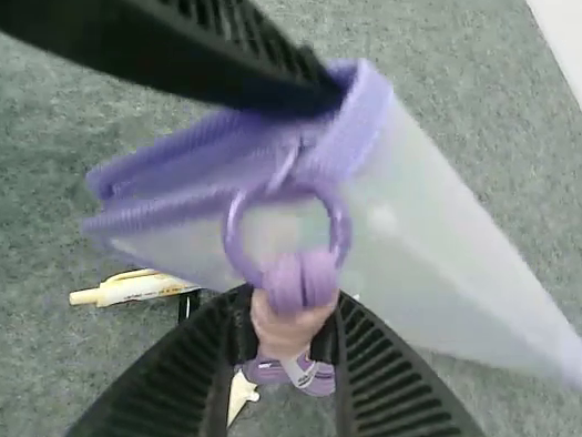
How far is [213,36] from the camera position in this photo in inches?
3.77

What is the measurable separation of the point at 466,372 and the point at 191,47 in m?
0.285

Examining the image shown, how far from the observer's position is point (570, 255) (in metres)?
0.381

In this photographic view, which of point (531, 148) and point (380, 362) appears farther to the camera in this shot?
point (531, 148)

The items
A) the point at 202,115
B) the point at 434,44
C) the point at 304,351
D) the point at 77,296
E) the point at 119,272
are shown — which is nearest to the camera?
the point at 304,351

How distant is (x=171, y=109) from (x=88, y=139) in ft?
0.151

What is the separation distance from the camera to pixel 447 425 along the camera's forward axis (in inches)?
3.27

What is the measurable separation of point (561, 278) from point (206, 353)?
0.348 meters

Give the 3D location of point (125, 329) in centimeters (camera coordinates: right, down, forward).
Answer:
(-7.6, 5.2, 23.9)

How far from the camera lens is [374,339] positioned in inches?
4.24

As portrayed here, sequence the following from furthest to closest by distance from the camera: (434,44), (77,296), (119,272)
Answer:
(434,44) > (119,272) > (77,296)

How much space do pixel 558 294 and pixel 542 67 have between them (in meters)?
0.203

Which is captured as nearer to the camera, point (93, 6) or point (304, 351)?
point (93, 6)

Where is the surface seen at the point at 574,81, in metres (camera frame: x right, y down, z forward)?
(0.256, -0.124, 0.437)

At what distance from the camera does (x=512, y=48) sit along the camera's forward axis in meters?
0.419

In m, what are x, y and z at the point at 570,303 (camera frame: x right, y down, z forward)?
(0.212, 0.064, 0.367)

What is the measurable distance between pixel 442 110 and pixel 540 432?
0.232 meters

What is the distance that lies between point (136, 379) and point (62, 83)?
208 mm

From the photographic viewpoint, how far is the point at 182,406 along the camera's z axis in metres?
0.089

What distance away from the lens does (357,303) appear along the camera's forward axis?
0.399 feet

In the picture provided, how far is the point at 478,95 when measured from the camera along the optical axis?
38.4cm

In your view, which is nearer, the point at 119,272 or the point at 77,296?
the point at 77,296

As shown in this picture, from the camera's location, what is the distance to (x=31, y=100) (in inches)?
9.81
